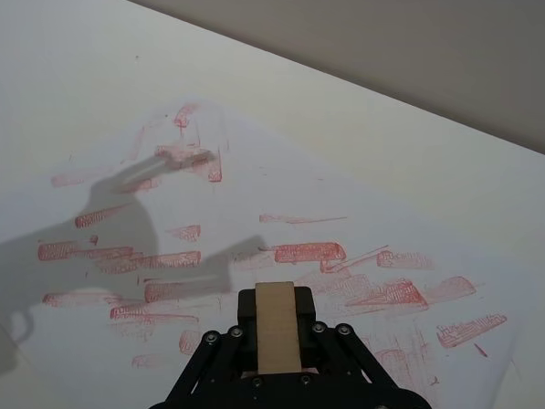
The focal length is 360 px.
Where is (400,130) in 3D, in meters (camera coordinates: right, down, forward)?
(0.099, -0.057, 0.279)

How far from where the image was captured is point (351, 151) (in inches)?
10.44

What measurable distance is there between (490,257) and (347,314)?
92mm

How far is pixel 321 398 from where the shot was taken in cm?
10.3

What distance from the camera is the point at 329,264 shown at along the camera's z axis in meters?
0.212

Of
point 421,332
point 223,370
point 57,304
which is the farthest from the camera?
point 57,304

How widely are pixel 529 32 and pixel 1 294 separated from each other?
39.0 cm

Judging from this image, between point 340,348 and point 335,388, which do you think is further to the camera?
point 340,348

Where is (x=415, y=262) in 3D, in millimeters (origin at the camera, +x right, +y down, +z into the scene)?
(83, 34, 210)

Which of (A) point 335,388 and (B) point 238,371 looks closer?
(A) point 335,388

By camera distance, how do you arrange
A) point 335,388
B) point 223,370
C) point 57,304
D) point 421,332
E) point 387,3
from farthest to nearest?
point 387,3 → point 57,304 → point 421,332 → point 223,370 → point 335,388

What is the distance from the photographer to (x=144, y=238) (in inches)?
9.04

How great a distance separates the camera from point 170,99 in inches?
12.14

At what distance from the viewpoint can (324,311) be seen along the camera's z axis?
196 mm

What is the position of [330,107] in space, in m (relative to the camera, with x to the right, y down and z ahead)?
(0.048, -0.080, 0.297)

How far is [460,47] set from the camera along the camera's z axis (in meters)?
0.289

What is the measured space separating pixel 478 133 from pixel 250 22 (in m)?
0.262

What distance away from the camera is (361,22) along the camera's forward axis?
0.325 meters

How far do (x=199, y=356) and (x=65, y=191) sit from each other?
182 mm

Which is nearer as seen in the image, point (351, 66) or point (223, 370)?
point (223, 370)

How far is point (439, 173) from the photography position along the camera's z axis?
25.1cm

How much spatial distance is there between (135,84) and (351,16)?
0.671ft

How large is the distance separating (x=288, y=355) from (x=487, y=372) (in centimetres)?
10.5
